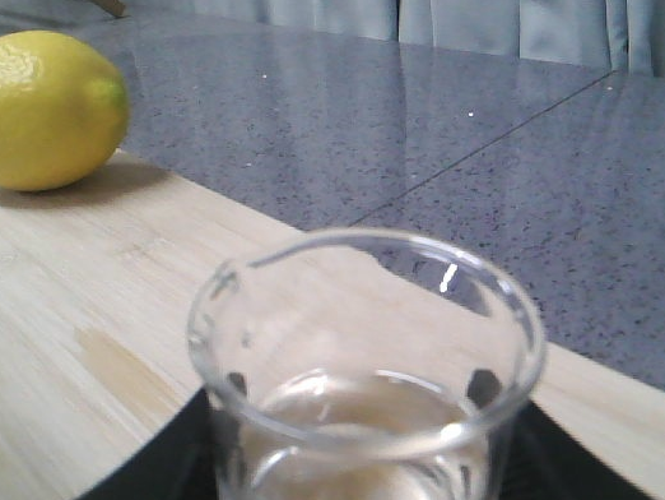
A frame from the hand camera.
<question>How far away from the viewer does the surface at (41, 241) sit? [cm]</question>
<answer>It's 24.4 cm away.</answer>
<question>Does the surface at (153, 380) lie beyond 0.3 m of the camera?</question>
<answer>No</answer>
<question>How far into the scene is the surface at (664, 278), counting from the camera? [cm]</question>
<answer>Estimated at 22.2 cm.</answer>
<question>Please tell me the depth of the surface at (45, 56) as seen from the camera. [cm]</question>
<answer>Approximately 25.2 cm.</answer>
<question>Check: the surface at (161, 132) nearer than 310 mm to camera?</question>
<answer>No</answer>
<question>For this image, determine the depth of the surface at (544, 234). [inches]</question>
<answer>Depth: 10.1 in.</answer>
